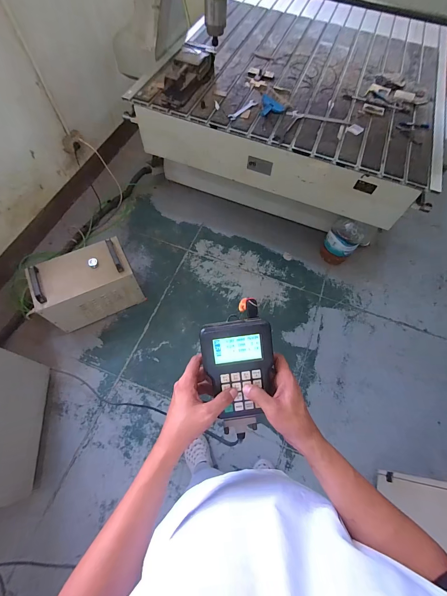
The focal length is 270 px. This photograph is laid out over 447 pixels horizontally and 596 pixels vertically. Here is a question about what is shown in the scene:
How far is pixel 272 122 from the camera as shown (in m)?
1.264

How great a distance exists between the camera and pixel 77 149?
1783mm

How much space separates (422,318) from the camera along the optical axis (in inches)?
65.68

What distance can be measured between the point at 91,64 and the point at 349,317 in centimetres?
226.3

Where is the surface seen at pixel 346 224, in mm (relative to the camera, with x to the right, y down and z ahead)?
(754, -448, 1671)

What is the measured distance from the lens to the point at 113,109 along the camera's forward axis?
1951 mm

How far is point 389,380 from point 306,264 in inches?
33.52

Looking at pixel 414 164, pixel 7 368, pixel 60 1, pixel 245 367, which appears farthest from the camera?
pixel 60 1

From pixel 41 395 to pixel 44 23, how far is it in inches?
76.77

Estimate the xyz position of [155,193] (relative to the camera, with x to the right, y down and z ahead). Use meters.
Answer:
(-0.513, -0.790, 2.055)

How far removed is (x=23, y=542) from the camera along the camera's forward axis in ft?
3.808

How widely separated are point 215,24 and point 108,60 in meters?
0.940

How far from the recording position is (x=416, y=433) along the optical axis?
1460 millimetres

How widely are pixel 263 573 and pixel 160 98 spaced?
164.4 centimetres

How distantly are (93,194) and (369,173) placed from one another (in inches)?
67.38

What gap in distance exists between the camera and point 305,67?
1.509m

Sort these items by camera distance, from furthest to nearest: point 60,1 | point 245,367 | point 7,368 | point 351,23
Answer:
point 351,23 > point 60,1 > point 7,368 > point 245,367

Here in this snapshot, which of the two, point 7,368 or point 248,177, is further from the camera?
point 248,177

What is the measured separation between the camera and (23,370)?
3.704 feet

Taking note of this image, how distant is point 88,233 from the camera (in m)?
1.829

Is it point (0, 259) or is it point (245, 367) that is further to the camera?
point (0, 259)

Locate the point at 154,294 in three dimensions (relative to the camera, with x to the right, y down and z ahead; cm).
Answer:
(-42.4, -2.1, 168.5)

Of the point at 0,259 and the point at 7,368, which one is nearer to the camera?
the point at 7,368
